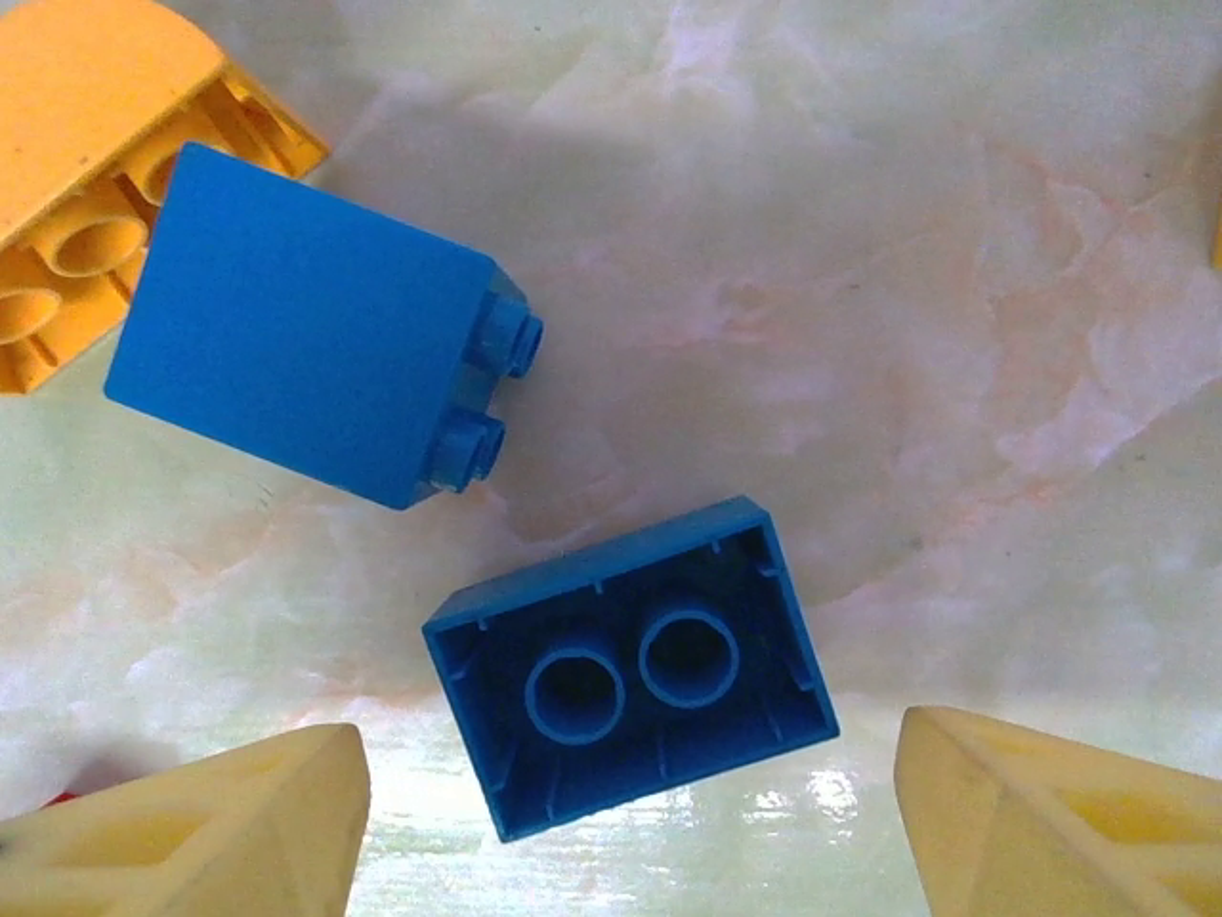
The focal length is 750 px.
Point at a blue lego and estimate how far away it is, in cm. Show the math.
Pixel: (642, 663)
Edges: (459, 723), (798, 613)
Size in the image = sqrt((798 - 459)**2 + (723 - 613)**2) = 356 px
Actual size ~ 4.6 cm
Distance = focal length * actual size / size in the image = 750 * 4.6 / 356 = 9.7 cm
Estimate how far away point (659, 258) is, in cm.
11.6
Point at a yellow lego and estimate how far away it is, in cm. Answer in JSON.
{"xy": [111, 81], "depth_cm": 8.3}
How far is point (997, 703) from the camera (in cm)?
12.1
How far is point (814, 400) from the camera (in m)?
0.117
